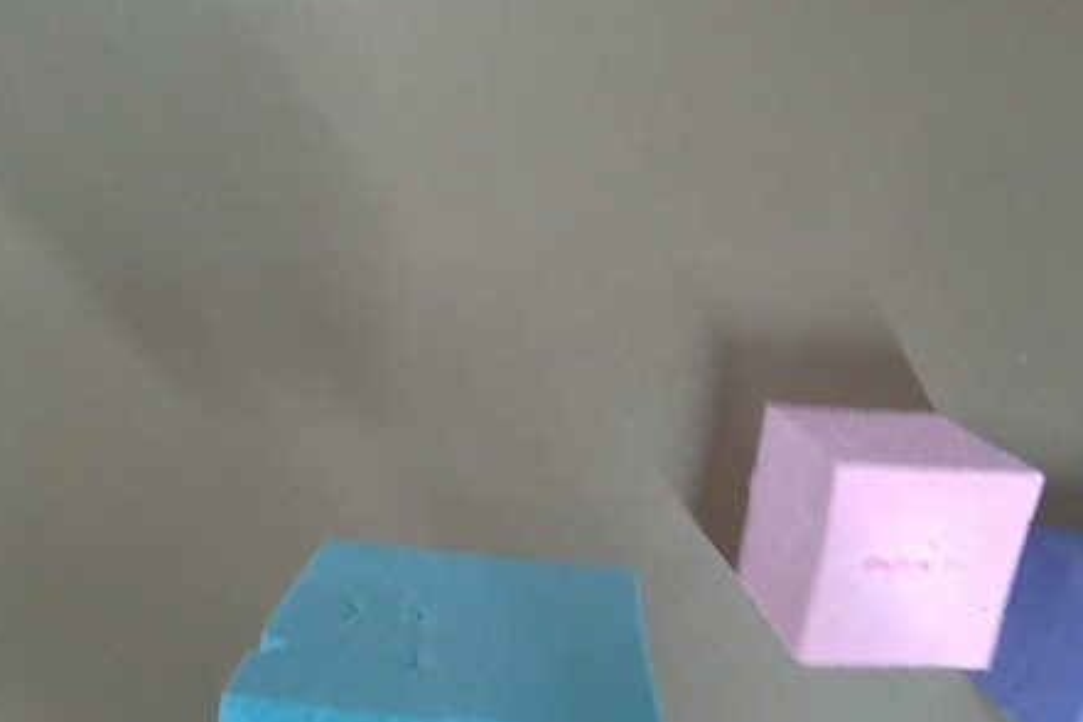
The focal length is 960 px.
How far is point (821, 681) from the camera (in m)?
0.351
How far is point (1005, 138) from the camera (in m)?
0.292
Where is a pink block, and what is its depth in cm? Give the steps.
Pixel: (885, 519)
Endpoints: (744, 530), (1021, 549)
Size in pixels = √((1021 - 744)² + (549 - 530)²) = 278 px
Actual size ≈ 8.3 cm
Distance from the camera = focal length · actual size / size in pixels = 960 · 8.3 / 278 = 28.7 cm
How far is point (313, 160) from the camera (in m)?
0.280
